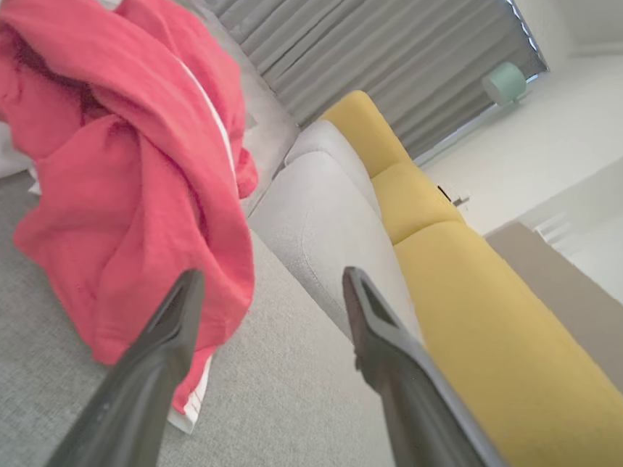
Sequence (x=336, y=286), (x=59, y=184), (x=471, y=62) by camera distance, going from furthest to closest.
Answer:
(x=471, y=62), (x=336, y=286), (x=59, y=184)

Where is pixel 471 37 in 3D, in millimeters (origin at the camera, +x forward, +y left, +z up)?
(3248, -1366, 1690)

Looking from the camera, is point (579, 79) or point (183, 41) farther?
point (579, 79)

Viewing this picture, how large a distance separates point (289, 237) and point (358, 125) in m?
2.243

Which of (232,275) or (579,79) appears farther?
(579,79)

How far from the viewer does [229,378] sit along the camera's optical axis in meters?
0.226

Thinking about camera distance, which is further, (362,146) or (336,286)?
(362,146)

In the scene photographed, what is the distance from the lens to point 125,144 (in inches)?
5.77

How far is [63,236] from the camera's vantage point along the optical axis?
14.4cm

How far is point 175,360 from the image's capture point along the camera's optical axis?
73 mm

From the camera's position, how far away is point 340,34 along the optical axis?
324.8cm

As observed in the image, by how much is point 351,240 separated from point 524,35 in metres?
3.388

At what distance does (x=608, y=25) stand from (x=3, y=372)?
3746mm

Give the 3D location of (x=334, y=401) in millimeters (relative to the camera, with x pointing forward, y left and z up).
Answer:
(322, -21, -155)

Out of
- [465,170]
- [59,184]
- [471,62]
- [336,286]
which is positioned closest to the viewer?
[59,184]

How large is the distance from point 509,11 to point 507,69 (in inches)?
27.82

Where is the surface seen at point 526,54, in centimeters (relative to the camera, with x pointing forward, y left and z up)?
(329.9, -185.7, 155.3)

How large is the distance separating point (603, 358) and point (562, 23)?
3170 millimetres

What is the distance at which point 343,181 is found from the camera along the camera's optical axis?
4.310ft

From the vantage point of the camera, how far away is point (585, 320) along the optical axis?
121.6cm

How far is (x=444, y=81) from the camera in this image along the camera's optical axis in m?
3.385

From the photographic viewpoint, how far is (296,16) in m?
3.190

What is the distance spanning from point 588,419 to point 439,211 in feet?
3.759
